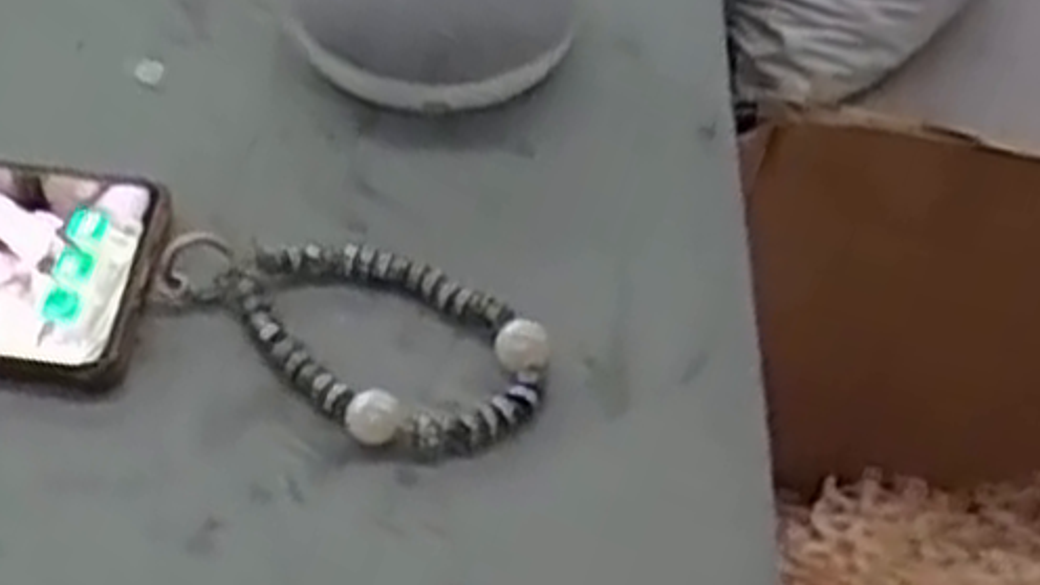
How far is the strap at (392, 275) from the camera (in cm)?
49.1
